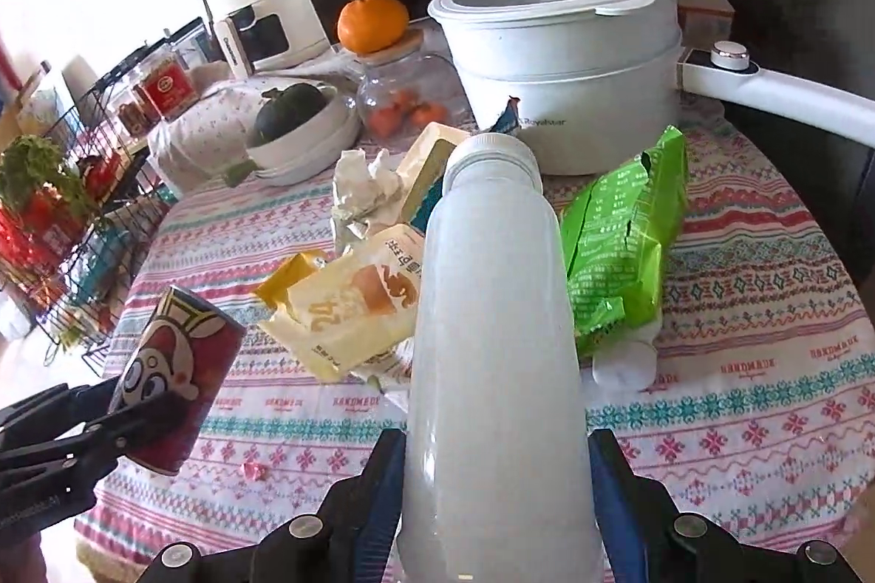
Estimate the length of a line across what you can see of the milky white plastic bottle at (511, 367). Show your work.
Physical span ≈ 4.3 cm
Endpoints: (412, 378), (577, 360)
Span in pixels = sqrt((577 - 412)^2 + (378 - 360)^2) = 166 px
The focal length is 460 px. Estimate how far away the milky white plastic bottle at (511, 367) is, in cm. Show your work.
Depth = focal length * physical span / span in pixels = 460 * 4.3 / 166 = 11.9 cm
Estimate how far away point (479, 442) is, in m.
0.100
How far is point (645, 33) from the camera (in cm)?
28.8
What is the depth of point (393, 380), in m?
0.311
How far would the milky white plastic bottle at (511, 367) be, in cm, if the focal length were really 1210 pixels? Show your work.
Depth = focal length * physical span / span in pixels = 1210 * 4.3 / 166 = 31.3 cm
